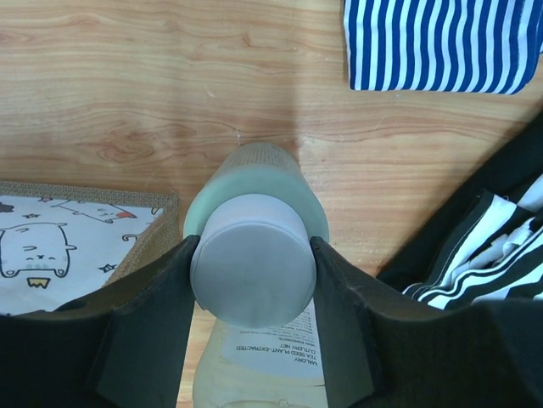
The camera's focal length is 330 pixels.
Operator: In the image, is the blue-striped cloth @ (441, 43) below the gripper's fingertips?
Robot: No.
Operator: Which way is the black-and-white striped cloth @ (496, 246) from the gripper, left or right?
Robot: Right.
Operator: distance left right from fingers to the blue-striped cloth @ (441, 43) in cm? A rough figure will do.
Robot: Right 12 centimeters.
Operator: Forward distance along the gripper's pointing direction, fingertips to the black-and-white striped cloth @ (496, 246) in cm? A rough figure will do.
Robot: 5 centimeters.
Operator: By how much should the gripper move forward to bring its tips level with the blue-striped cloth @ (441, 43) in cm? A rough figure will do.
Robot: 14 centimeters.
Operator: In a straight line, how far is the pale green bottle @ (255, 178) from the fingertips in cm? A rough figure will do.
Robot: 3 centimeters.
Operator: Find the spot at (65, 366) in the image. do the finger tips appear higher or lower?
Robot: Higher.
